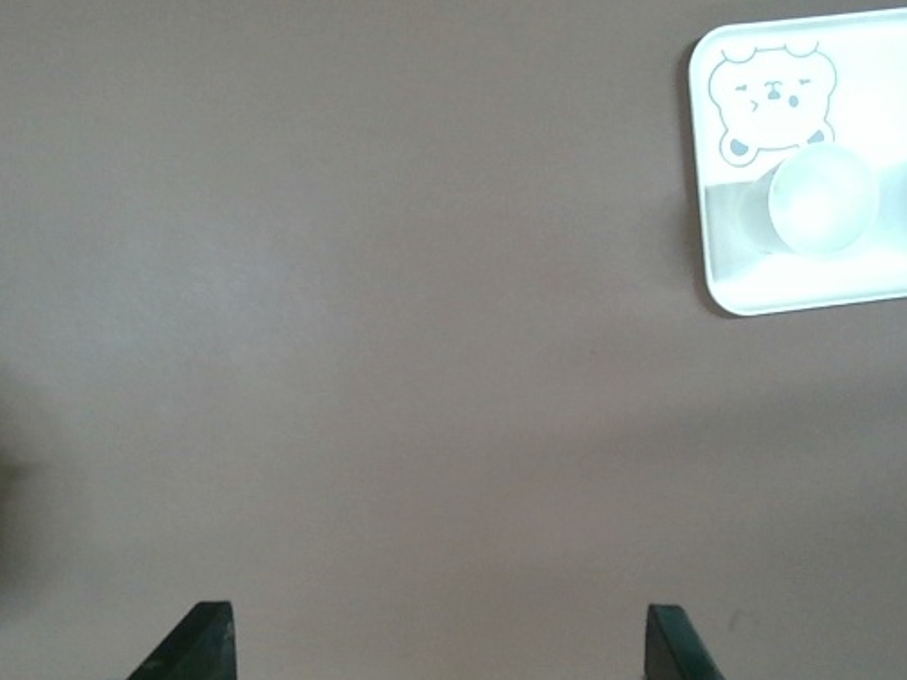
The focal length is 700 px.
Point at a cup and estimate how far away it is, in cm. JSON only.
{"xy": [812, 206], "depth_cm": 48.4}
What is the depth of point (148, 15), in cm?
51.6
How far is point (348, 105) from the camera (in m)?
0.529
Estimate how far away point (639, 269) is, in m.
0.552
